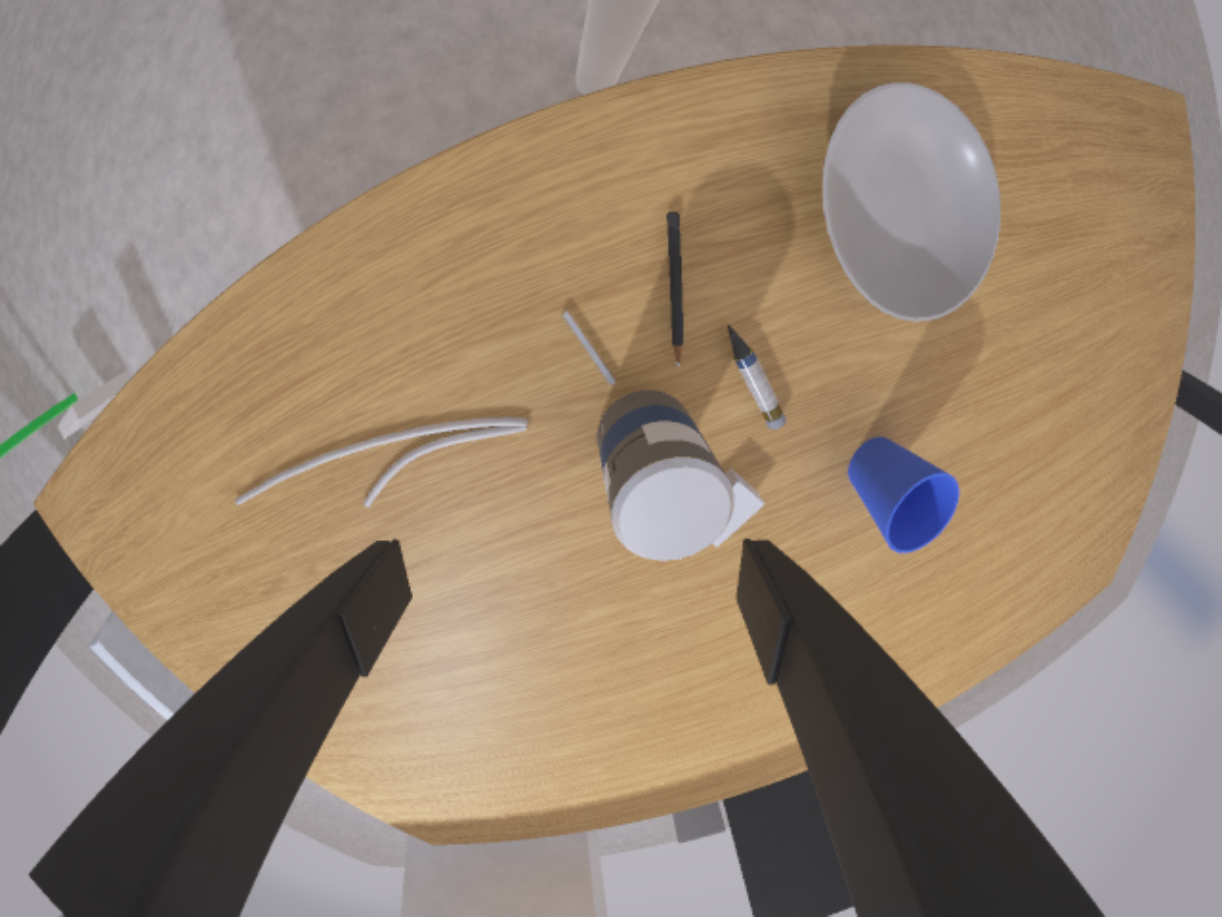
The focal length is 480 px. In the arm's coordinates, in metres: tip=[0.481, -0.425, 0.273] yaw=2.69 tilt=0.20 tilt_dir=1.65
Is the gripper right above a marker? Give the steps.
Marker: pixel (757, 381)
Where the gripper would land: (557, 317)
Offset right in the image: about 0.143 m
Offset up in the image: about -0.047 m
Image right, in the arm's axes = (cos(yaw), sin(yaw)) = (cos(2.69), sin(2.69)) = (-0.900, 0.436)
Image up, in the arm's axes = (-sin(yaw), cos(yaw)) = (-0.436, -0.900)
Move = offset right * image right + offset up * image up = 0.143 * (-0.900, 0.436) + (-0.047) * (-0.436, -0.900) = (-0.108, 0.105) m
Goal = tip + move = (0.481, -0.425) + (-0.108, 0.105) = (0.373, -0.320) m
Distance to move = sqrt((-0.108)^2 + 0.105^2) = 0.151 m
Lined up (within 0.02 m)? 0.151 >= 0.02, so no
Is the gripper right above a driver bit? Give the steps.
Driver bit: pixel (589, 346)
Where the gripper would land: (557, 317)
Offset right in the image: about 0.020 m
Offset up in the image: about -0.020 m
Image right, in the arm's axes = (cos(yaw), sin(yaw)) = (cos(2.69), sin(2.69)) = (-0.900, 0.436)
Image up, in the arm's axes = (-sin(yaw), cos(yaw)) = (-0.436, -0.900)
Move = offset right * image right + offset up * image up = 0.020 * (-0.900, 0.436) + (-0.020) * (-0.436, -0.900) = (-0.009, 0.027) m
Goal = tip + move = (0.481, -0.425) + (-0.009, 0.027) = (0.472, -0.398) m
Distance to move = sqrt((-0.009)^2 + 0.027^2) = 0.028 m
Lined up (within 0.02 m)? 0.028 >= 0.02, so no
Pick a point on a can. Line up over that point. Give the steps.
Can: pixel (661, 478)
Where the gripper would land: (557, 317)
Offset right in the image: about 0.051 m
Offset up in the image: about -0.066 m
Image right, in the arm's axes = (cos(yaw), sin(yaw)) = (cos(2.69), sin(2.69)) = (-0.900, 0.436)
Image up, in the arm's axes = (-sin(yaw), cos(yaw)) = (-0.436, -0.900)
Move = offset right * image right + offset up * image up = 0.051 * (-0.900, 0.436) + (-0.066) * (-0.436, -0.900) = (-0.017, 0.082) m
Goal = tip + move = (0.481, -0.425) + (-0.017, 0.082) = (0.464, -0.343) m
Distance to move = sqrt((-0.017)^2 + 0.082^2) = 0.084 m
Lined up before moving (within 0.02 m)? 0.084 >= 0.02, so no
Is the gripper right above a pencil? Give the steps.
Pencil: pixel (676, 283)
Where the gripper would land: (557, 317)
Offset right in the image: about 0.081 m
Offset up in the image: about 0.023 m
Image right, in the arm's axes = (cos(yaw), sin(yaw)) = (cos(2.69), sin(2.69)) = (-0.900, 0.436)
Image up, in the arm's axes = (-sin(yaw), cos(yaw)) = (-0.436, -0.900)
Move = offset right * image right + offset up * image up = 0.081 * (-0.900, 0.436) + 0.023 * (-0.436, -0.900) = (-0.083, 0.015) m
Goal = tip + move = (0.481, -0.425) + (-0.083, 0.015) = (0.398, -0.410) m
Distance to move = sqrt((-0.083)^2 + 0.015^2) = 0.084 m
Lined up (within 0.02 m)? 0.084 >= 0.02, so no
